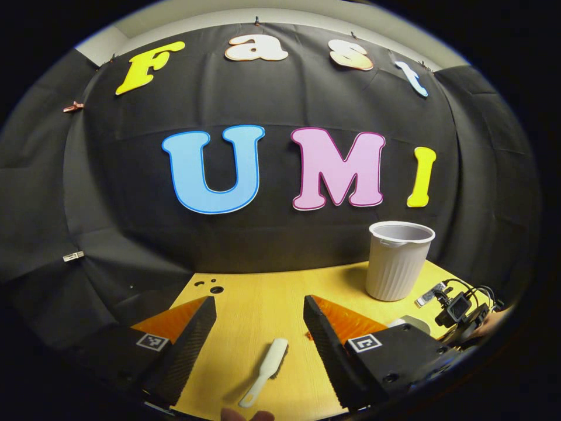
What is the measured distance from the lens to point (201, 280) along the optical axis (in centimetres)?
56.5

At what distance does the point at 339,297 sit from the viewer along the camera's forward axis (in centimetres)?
48.5

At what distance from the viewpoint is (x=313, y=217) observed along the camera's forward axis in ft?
1.884

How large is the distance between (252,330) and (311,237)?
0.364 meters

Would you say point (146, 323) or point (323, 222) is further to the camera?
point (323, 222)

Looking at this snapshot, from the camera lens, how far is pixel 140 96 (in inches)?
15.21

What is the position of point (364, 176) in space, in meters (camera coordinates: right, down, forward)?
(0.275, -0.122, 0.553)

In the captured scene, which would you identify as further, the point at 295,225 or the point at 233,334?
the point at 295,225

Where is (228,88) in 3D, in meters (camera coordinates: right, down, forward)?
(-0.140, -0.422, 0.434)

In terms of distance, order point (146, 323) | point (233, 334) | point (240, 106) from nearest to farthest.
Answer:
1. point (146, 323)
2. point (233, 334)
3. point (240, 106)

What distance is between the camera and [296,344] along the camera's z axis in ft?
0.995

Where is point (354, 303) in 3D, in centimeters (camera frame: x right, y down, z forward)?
(22.4, 30.1, 45.0)

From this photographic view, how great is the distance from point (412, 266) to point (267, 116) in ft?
2.045

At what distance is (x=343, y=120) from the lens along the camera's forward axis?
19.73 inches

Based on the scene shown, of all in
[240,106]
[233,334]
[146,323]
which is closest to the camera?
[146,323]

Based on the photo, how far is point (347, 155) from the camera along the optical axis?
529 millimetres

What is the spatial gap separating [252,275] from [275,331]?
0.290 m

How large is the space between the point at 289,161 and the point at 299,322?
1.599 ft

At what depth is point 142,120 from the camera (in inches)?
16.19

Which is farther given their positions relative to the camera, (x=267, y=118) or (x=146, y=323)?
(x=267, y=118)

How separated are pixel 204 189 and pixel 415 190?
0.768 metres

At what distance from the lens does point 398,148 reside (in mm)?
548

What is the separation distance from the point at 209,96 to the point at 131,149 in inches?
12.47
